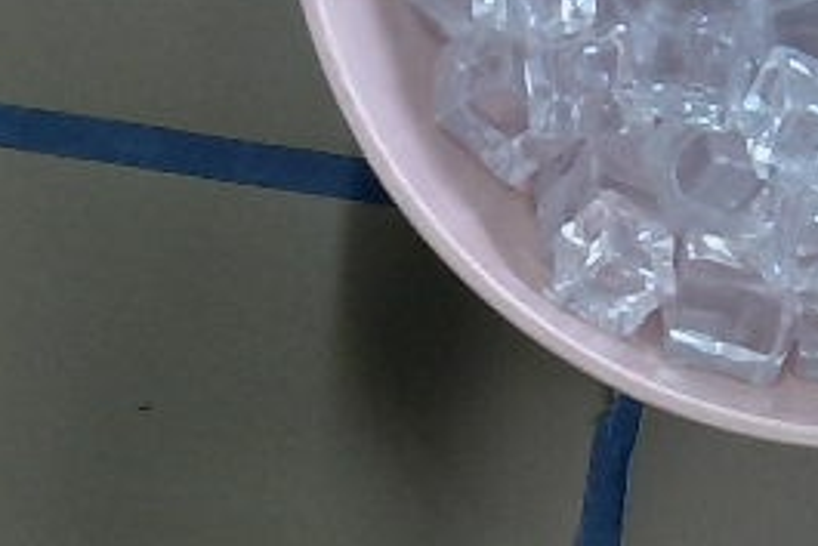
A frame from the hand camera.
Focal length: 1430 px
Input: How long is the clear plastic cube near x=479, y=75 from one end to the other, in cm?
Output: 3.0 cm
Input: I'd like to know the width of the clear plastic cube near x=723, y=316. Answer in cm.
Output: 2.5 cm
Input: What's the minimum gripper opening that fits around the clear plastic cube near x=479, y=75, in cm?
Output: 1.7 cm
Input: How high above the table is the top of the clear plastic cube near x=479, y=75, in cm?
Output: 6.1 cm
